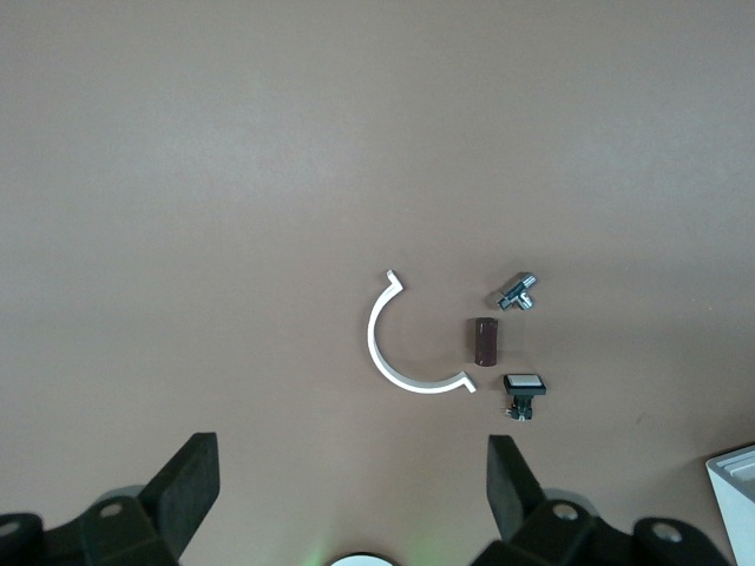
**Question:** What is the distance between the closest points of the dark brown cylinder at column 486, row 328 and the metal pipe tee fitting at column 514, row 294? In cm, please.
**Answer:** 1.8 centimetres

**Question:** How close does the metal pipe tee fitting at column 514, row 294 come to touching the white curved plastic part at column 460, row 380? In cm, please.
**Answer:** 9.4 centimetres

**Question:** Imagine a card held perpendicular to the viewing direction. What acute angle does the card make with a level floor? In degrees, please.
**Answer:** 11 deg

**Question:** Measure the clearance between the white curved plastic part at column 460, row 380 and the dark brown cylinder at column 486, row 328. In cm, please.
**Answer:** 2.0 centimetres

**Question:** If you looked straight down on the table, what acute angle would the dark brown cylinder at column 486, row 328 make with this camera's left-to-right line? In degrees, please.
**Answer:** 89 deg

